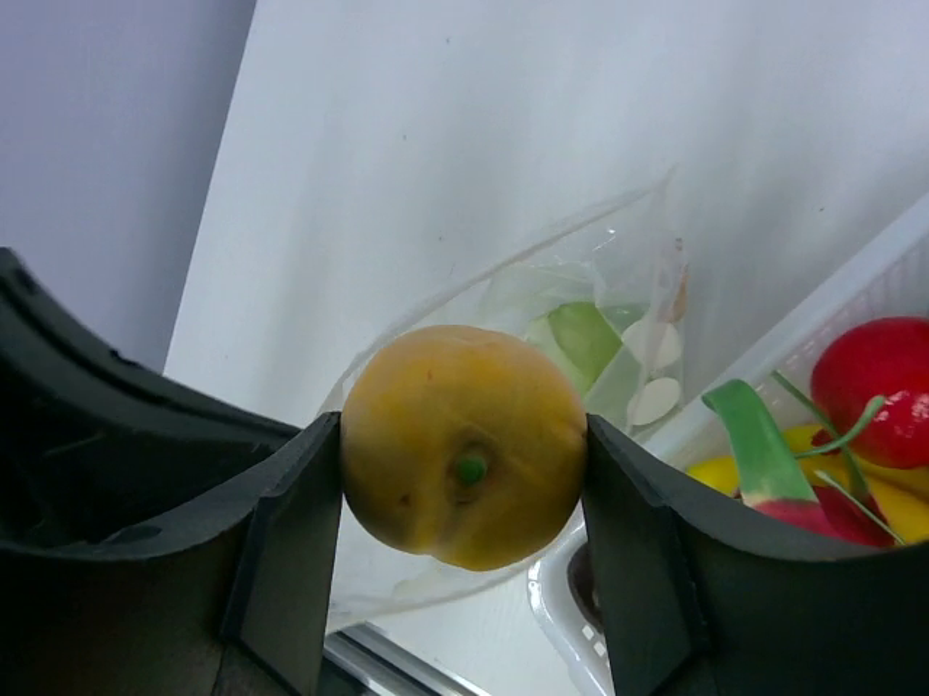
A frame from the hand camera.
the round yellow fruit located at column 466, row 424 measured width: 54 mm
the white tray located at column 886, row 282 camera range: 271 mm
the red fruit located at column 878, row 358 depth value: 268 mm
the round yellow fruit located at column 466, row 424 z distance from camera: 118 mm
